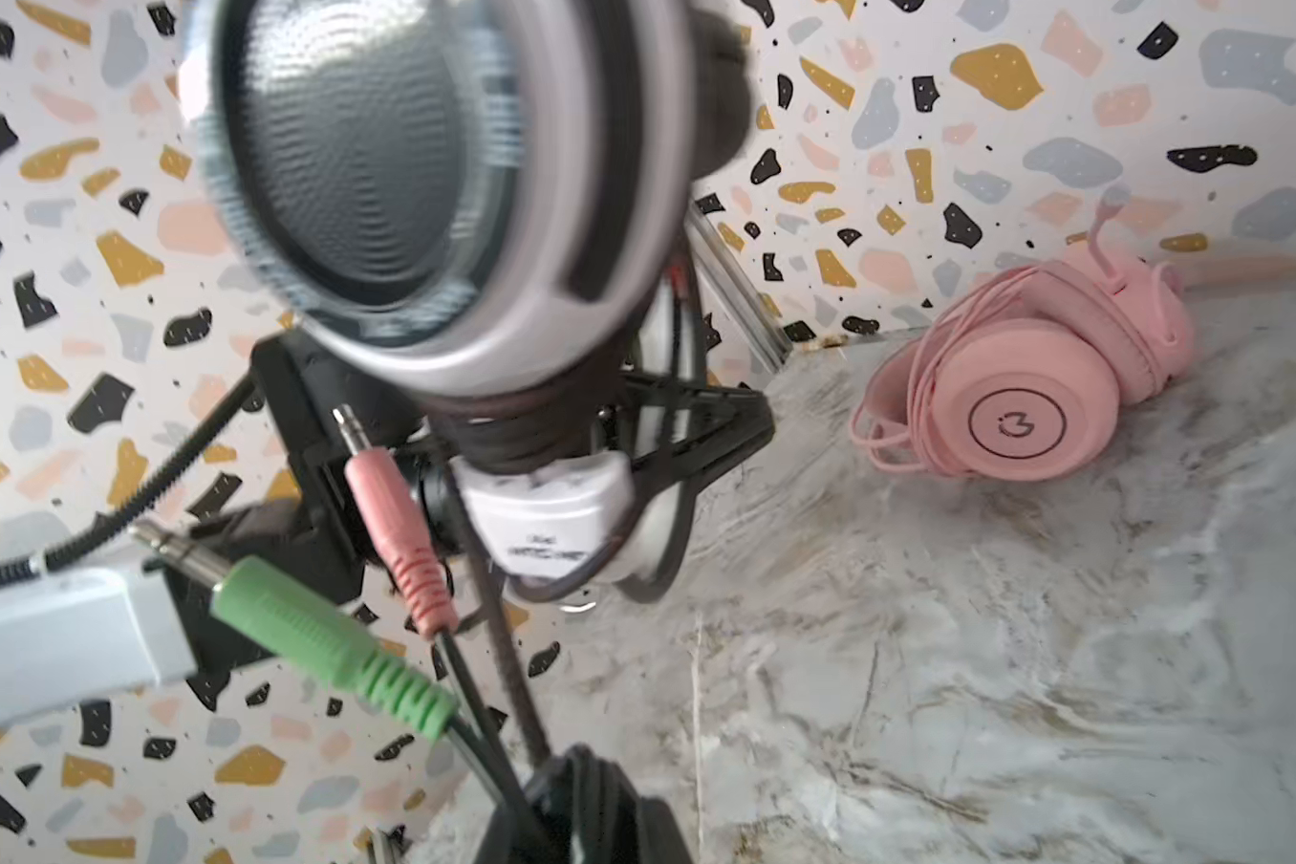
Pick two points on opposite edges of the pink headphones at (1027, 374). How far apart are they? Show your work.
True size ≈ 13.2 cm
Opposite edges: (966, 295), (1092, 457)
Apparent size = √((1092 - 966)² + (457 - 295)²) = 205 px
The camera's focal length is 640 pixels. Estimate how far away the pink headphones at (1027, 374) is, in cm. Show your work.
Depth = focal length · true size / apparent size = 640 · 13.2 / 205 = 41.2 cm
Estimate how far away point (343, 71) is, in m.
0.102
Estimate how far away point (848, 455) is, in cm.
59.0
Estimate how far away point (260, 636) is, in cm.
8.0
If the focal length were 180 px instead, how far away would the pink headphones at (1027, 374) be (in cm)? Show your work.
Depth = focal length · true size / apparent size = 180 · 13.2 / 205 = 11.6 cm
